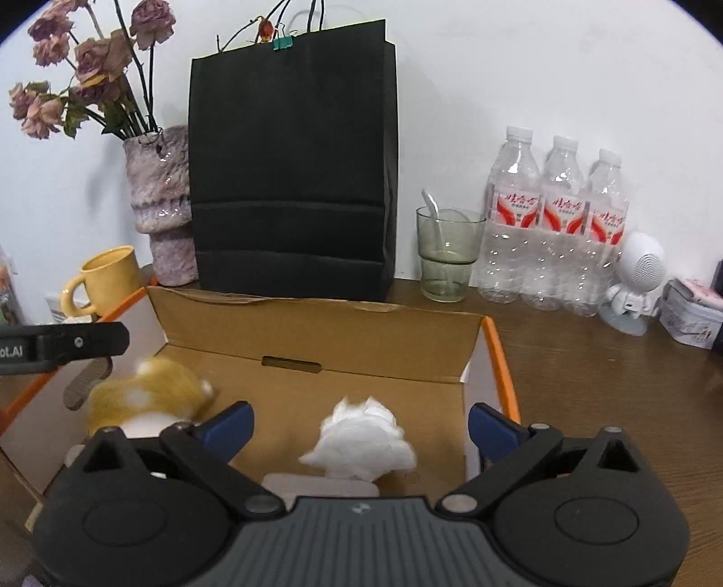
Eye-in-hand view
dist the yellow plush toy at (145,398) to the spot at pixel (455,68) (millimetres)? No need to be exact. Around 470 millimetres.
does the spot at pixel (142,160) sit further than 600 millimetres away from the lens No.
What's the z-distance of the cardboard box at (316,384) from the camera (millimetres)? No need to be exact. Around 286 millimetres.
